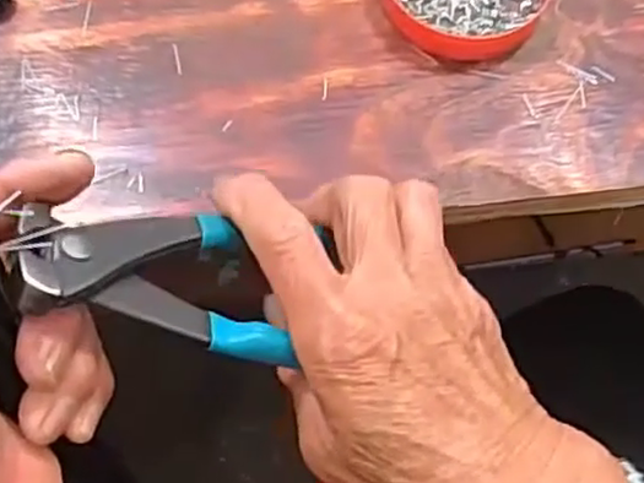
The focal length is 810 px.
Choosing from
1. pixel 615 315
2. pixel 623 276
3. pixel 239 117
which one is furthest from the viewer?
pixel 623 276

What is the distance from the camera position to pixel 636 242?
3.865ft

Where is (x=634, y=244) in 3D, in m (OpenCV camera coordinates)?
(0.458, 0.005, 1.179)

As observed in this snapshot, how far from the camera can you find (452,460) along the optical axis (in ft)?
0.784

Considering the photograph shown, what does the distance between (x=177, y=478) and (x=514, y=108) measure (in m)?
0.358

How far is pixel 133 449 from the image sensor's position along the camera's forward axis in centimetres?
56.3

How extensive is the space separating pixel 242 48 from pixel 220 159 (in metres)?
0.059

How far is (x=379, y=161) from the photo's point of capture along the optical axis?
35.7cm

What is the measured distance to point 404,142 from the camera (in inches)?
14.20

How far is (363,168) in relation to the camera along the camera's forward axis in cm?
35.6

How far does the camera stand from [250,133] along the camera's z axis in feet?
1.198

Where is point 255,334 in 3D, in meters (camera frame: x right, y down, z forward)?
(-0.021, 0.030, 0.259)

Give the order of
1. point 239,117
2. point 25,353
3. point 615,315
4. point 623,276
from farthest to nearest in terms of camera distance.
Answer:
point 623,276 → point 615,315 → point 239,117 → point 25,353

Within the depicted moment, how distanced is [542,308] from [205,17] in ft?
1.084

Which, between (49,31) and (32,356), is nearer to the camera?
(32,356)

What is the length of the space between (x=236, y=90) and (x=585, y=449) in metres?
0.217

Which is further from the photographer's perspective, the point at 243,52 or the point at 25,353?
the point at 243,52

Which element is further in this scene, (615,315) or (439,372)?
(615,315)

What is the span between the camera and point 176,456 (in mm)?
573

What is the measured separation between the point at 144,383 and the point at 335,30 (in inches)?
11.84

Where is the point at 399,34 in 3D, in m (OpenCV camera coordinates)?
(0.037, -0.097, 0.386)

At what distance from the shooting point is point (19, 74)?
0.373 metres

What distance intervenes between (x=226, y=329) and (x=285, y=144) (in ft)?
0.420
